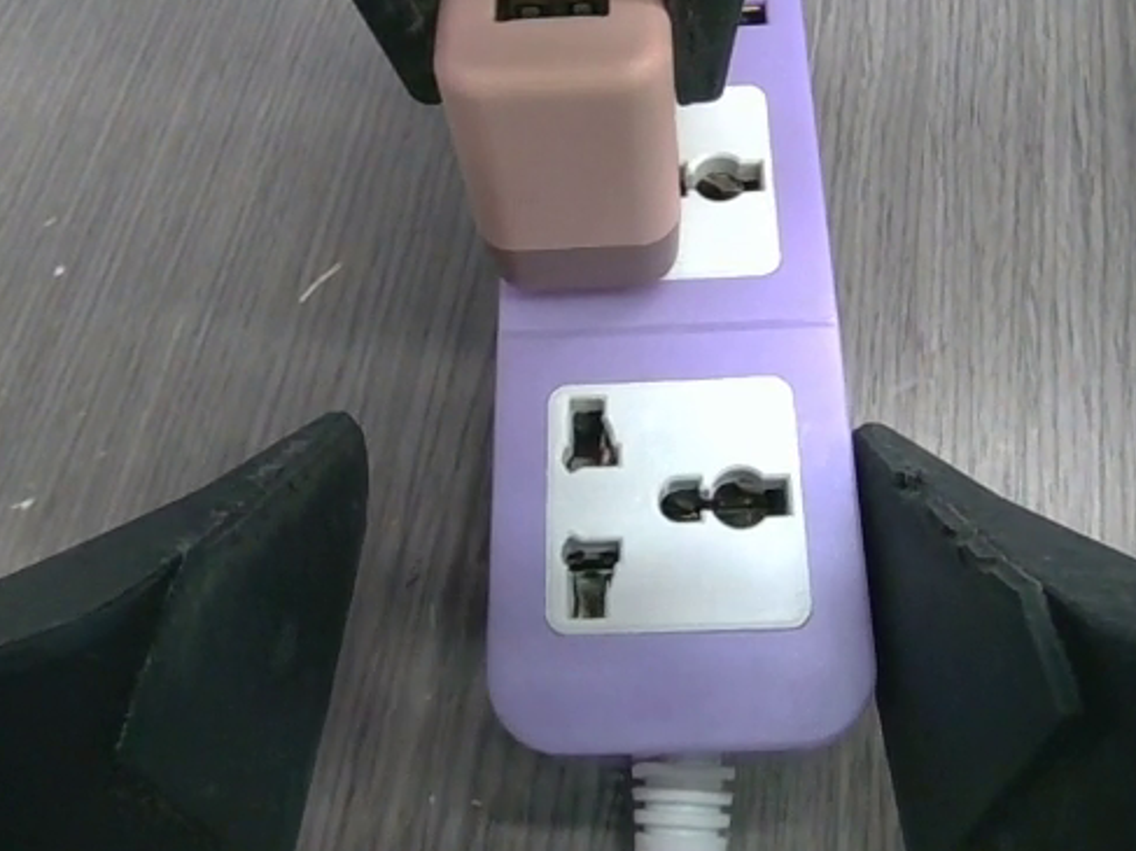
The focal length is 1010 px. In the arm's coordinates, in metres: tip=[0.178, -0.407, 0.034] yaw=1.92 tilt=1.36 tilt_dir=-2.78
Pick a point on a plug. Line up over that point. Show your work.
Plug: at (556, 38)
Going straight down, the gripper lands at: (603, 444)
Error right in the picture: about 0.001 m
Error up in the picture: about 0.022 m
Picture right, in the arm's axes = (cos(yaw), sin(yaw)) = (cos(1.92), sin(1.92)) = (-0.342, 0.940)
Picture up, in the arm's axes = (-sin(yaw), cos(yaw)) = (-0.940, -0.342)
Move = error right * picture right + error up * picture up = 0.001 * (-0.342, 0.940) + 0.022 * (-0.940, -0.342) = (-0.021, -0.007) m
Target = tip + move = (0.178, -0.407) + (-0.021, -0.007) = (0.157, -0.414) m
Distance to move = sqrt((-0.021)^2 + (-0.007)^2) = 0.022 m
Lined up to begin with (within 0.02 m)? 0.022 >= 0.02, so no
